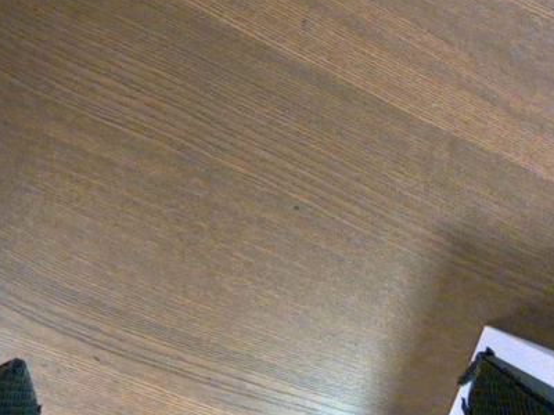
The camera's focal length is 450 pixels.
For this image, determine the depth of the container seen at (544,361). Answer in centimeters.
roughly 31.1 cm
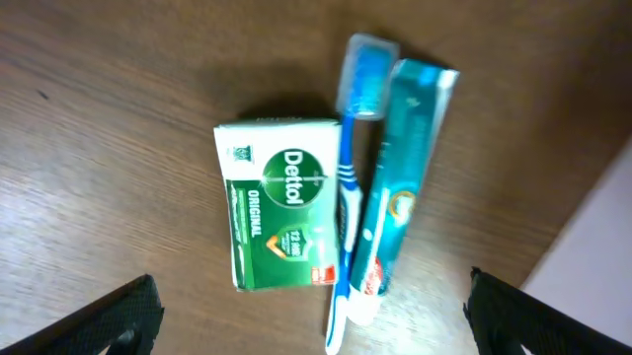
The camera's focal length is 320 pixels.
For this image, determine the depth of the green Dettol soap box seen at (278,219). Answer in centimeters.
roughly 15.5 cm
